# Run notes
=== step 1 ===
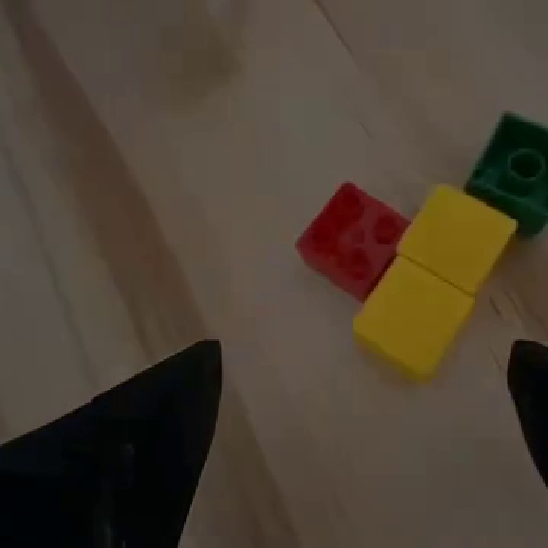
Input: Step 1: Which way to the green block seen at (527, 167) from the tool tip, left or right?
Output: Relative to my fingers, the green block seen at (527, 167) is on my right.
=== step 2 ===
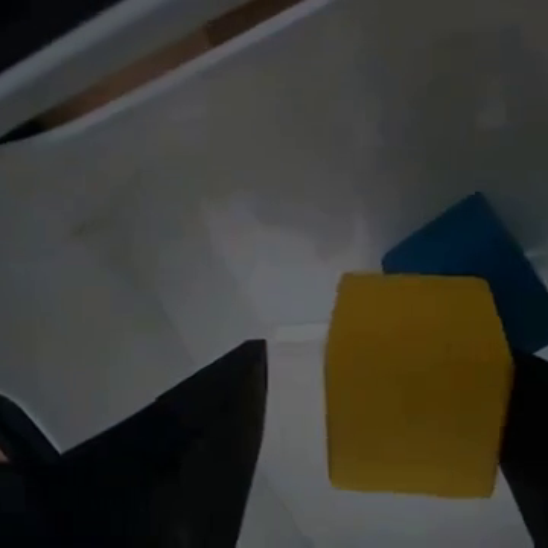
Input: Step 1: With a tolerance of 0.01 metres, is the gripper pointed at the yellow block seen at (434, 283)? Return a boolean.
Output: false
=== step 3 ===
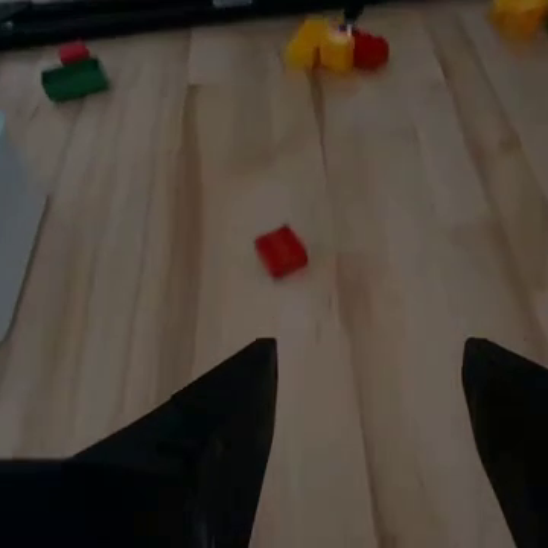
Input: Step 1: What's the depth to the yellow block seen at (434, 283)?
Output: The camera sees the yellow block seen at (434, 283) at a depth of 0.162 metres.
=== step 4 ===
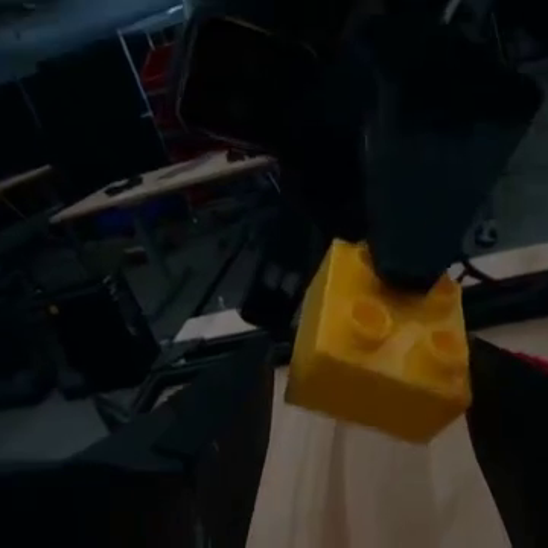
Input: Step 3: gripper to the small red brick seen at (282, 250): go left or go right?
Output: For alignment with the small red brick seen at (282, 250), the direction of travel is left.
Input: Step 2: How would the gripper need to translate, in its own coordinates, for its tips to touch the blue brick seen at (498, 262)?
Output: The arm brings its fingertips to the blue brick seen at (498, 262) by translating the gripper 0.027 metres to the right, 0.021 metres up and 0.009 metres forward.
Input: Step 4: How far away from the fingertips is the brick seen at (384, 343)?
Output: The Euclidean distance from the gripper fingertips to the brick seen at (384, 343) is 0.022 metres.
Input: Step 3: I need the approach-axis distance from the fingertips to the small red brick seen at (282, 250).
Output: Measured along the approach axis, the fingertips are short of the small red brick seen at (282, 250) by 0.270 metres.
